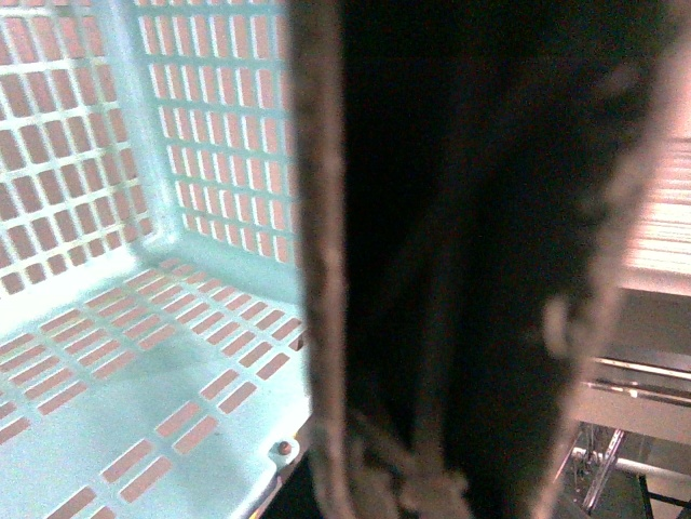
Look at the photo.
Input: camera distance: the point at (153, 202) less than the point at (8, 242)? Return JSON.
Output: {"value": false}
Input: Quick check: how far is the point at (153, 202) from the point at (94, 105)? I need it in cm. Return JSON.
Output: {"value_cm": 7.5}
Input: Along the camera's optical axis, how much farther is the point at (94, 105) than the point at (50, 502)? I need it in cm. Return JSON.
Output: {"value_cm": 8.6}
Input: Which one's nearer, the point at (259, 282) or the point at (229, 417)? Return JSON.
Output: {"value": "point at (229, 417)"}
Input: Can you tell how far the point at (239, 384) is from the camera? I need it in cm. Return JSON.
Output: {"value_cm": 23.6}
